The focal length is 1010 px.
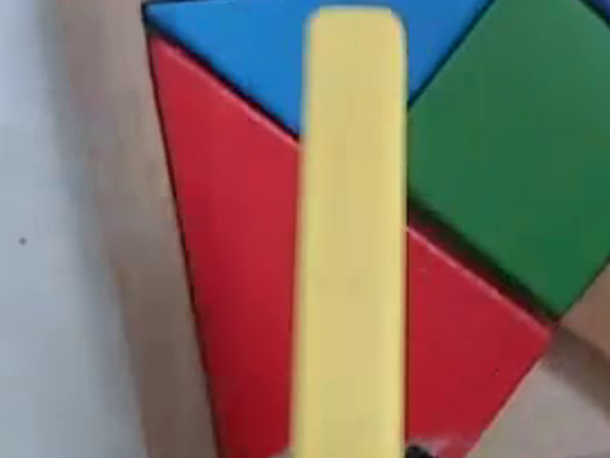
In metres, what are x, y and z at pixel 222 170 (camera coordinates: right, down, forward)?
(-0.011, -0.007, 0.133)

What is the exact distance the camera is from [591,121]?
134mm

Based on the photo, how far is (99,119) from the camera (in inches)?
5.14

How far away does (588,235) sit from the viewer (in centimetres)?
13.6

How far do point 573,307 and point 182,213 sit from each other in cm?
5.5

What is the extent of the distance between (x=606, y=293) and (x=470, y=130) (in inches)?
1.18

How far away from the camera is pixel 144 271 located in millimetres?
133

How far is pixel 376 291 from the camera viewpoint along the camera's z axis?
0.323ft

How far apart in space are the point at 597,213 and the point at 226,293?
0.051 meters

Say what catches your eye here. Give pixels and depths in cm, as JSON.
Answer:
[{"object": "green square", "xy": [553, 132], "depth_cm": 13.4}, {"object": "light blue triangle", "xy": [246, 36], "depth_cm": 13.0}, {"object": "red triangle", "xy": [237, 246], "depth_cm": 13.5}, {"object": "square wooden tray", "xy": [144, 215], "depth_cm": 13.2}]

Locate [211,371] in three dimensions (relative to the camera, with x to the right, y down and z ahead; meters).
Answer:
(-0.013, 0.019, 0.138)

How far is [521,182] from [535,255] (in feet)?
0.034

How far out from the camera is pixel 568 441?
0.142m

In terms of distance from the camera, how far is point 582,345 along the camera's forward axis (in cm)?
13.9

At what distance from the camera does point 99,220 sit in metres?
0.133
